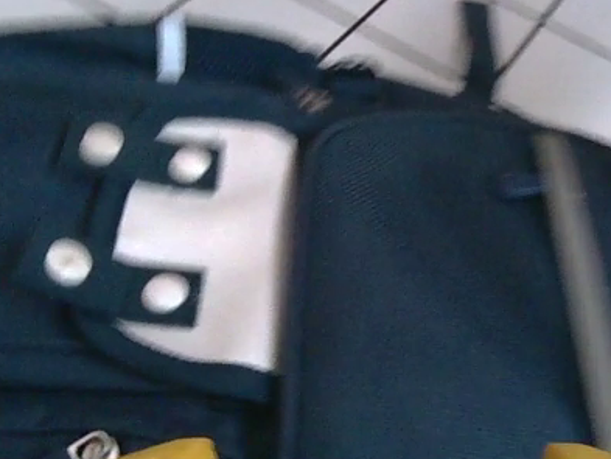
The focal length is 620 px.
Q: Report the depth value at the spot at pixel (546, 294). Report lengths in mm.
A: about 211 millimetres
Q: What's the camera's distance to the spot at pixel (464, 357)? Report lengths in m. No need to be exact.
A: about 0.20 metres
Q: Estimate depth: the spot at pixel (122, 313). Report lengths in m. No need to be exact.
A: about 0.21 metres
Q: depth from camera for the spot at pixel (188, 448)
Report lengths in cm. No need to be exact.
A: about 9 centimetres
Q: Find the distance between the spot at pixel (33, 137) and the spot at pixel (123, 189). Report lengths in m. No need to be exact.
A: about 0.05 metres
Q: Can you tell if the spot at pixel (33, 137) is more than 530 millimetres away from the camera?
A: no
